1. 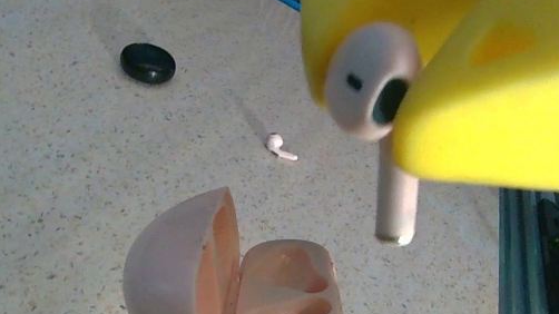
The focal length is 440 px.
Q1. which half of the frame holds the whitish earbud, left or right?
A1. right

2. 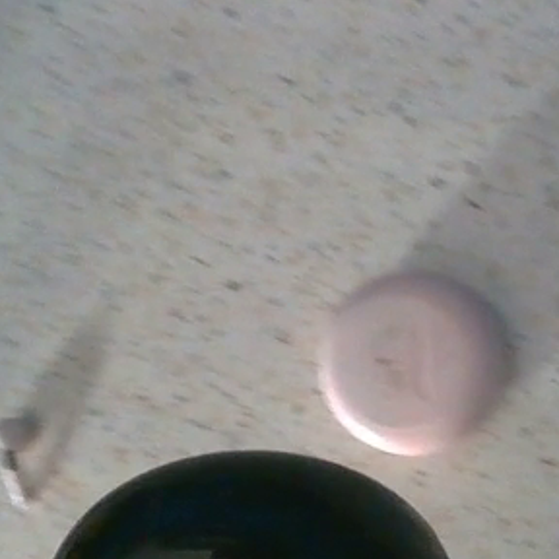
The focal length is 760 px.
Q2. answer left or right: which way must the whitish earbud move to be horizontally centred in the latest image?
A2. right

